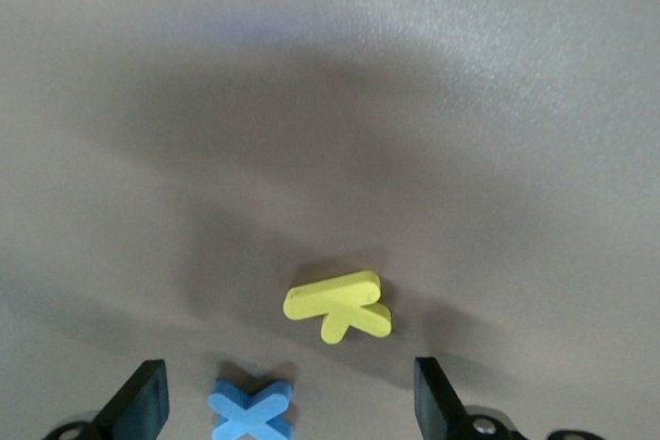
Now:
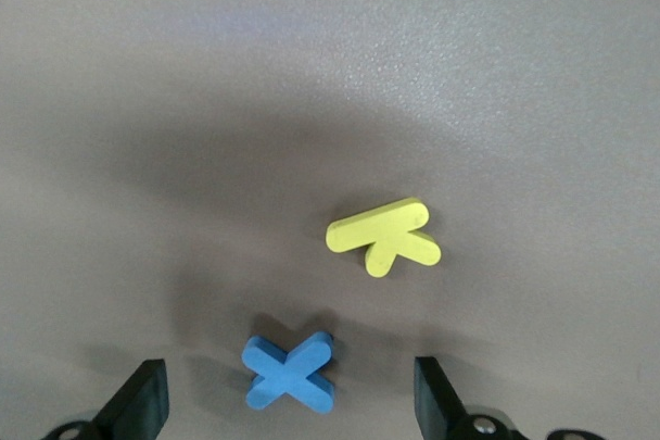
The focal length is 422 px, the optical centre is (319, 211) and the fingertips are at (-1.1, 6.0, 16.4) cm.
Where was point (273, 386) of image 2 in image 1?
[235, 427]
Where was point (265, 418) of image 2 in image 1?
out of view
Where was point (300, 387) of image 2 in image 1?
[260, 429]
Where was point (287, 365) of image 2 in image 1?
[249, 411]
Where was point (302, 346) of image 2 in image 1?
[262, 395]
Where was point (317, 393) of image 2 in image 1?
[276, 435]
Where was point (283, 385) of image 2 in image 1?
[245, 427]
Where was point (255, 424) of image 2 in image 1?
out of view
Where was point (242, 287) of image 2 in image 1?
[211, 336]
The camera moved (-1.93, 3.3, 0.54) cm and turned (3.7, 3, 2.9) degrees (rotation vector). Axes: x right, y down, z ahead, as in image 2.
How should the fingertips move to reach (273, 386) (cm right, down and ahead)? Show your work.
Same point in image 1: (235, 427)
Lens distortion: small
With the camera's turn undone = (235, 427) rotated by (-3.7, -3, -2.9) degrees = (221, 470)
Shift in y = 470 − 386 = 84 px
Pixels from centre = 470 − 211 = 259 px
Depth = (focal length × move down − pixels from centre × move ahead) / shift = (422 × 3.3 − 259 × 0.54) / 84 = (1392.6 − 139.86) / 84 = 1252.74 / 84 = 14.9 cm
Right of the camera = (x − centre x) × depth / focal length = (273 − 319) × 14.9 / 422 = -1.6 cm
Down from the camera = (y − centre y) × depth / focal length = (386 − 211) × 14.9 / 422 = 6.2 cm
From the fingertips = (right, down, depth) − fingertips = (-1.6, 6.2, 14.9) − (-1.1, 6.0, 16.4) = (-0.5, 0.2, -1.5) cm
Between the fingers? yes
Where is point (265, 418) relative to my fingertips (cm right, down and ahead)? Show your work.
Same point in image 1: out of view, so can't triangulate
Depth ≈ 15.9 cm
Right of the camera = (x − centre x) × depth / focal length = (265 − 319) × 15.9 / 422 = -2.0 cm
Down from the camera = (y − centre y) × depth / focal length = (418 − 211) × 15.9 / 422 = 7.8 cm
From the fingertips = (right, down, depth) − fingertips = (-2.0, 7.8, 15.9) − (-1.1, 6.0, 16.4) = (-0.9, 1.8, -0.5) cm
Between the fingers? no
